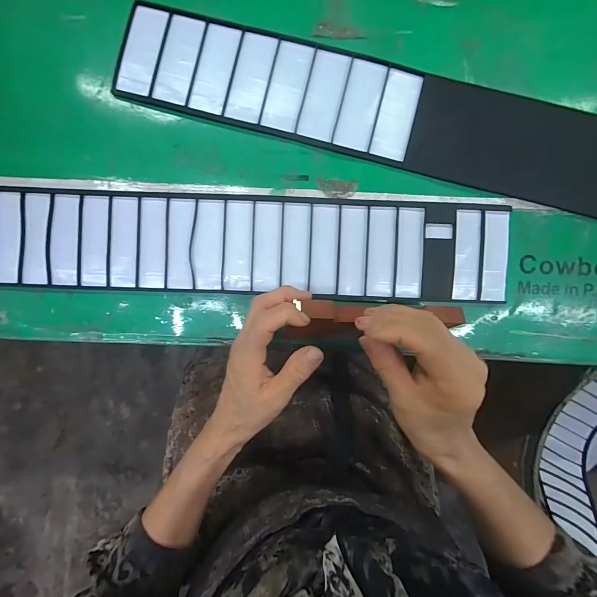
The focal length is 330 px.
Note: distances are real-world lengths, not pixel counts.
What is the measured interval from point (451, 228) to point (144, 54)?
0.35m

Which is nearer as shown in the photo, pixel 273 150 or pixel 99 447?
pixel 273 150

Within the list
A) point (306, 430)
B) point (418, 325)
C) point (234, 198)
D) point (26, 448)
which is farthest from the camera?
point (26, 448)

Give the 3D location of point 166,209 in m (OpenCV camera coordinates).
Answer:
(-0.132, -0.089, 0.316)

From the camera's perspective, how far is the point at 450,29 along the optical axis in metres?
0.34

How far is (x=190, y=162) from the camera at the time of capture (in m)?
0.32

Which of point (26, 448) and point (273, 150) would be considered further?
point (26, 448)

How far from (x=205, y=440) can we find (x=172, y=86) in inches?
13.11

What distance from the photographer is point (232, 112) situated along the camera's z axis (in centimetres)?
31.9

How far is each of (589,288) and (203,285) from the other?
1.268 ft

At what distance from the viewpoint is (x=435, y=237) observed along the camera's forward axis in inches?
13.19

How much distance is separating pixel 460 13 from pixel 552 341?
34.4 cm

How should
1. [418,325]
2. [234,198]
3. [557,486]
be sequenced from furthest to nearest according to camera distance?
[557,486]
[234,198]
[418,325]

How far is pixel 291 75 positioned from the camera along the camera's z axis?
322 mm

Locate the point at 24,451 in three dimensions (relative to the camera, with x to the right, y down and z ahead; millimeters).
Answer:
(-831, 459, 948)

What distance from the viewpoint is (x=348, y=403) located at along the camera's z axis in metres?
0.41

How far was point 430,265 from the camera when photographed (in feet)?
1.11

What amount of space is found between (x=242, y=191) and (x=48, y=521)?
4.063 feet

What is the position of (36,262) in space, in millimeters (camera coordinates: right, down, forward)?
(-259, -36, 307)

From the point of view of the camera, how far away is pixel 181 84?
0.32 m

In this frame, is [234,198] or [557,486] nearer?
[234,198]

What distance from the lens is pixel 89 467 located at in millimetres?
971

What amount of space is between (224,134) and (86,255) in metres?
0.18
